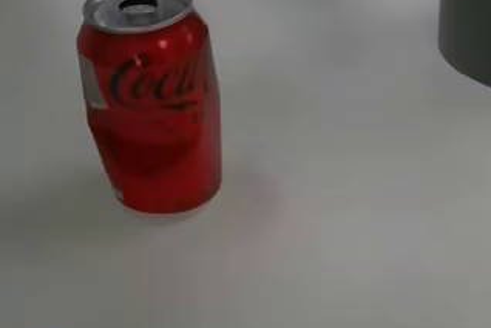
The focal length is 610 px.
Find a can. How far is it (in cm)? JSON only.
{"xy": [150, 92], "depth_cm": 29.5}
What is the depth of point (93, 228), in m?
0.345
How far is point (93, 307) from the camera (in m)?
0.300
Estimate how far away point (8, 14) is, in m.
0.568
